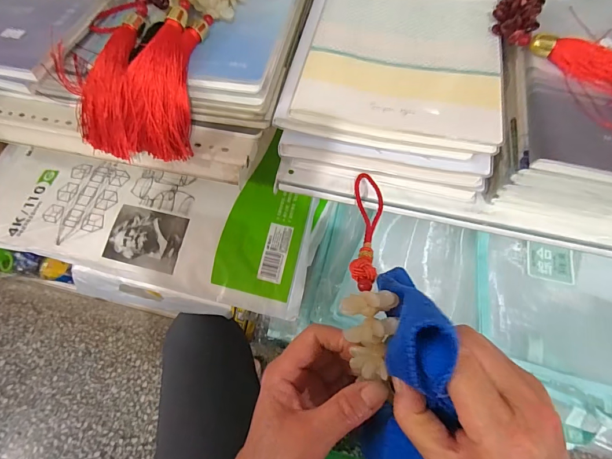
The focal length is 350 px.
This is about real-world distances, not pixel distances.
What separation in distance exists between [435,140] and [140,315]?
3.213 feet

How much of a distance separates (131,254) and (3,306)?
0.865 m

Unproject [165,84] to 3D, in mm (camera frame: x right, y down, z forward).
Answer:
(-126, -130, 296)

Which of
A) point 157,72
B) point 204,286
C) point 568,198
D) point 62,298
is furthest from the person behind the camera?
point 62,298

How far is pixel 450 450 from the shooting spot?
213 millimetres

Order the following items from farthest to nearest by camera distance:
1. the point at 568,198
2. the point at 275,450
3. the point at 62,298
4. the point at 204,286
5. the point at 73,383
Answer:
the point at 62,298 → the point at 73,383 → the point at 204,286 → the point at 568,198 → the point at 275,450

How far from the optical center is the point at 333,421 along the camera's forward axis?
232mm

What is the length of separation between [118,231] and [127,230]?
1.2 centimetres

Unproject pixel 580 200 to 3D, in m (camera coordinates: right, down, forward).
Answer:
(0.233, -0.026, 0.334)

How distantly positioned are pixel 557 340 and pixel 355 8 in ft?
1.639

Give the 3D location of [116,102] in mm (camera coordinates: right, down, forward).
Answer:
(-176, -118, 302)

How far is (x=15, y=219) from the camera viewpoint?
0.495m

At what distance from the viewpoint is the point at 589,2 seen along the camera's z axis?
1.296ft

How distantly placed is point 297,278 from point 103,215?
0.301m

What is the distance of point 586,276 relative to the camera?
0.531 m

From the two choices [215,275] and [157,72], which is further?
[215,275]

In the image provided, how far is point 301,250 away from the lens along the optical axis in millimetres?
505

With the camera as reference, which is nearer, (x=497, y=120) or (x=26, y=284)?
(x=497, y=120)

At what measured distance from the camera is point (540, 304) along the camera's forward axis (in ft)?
1.660

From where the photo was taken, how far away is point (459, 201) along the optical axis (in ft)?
1.220

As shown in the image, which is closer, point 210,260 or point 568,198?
point 568,198

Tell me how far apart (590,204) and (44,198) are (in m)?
0.681

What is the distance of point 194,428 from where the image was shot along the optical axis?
0.491 metres
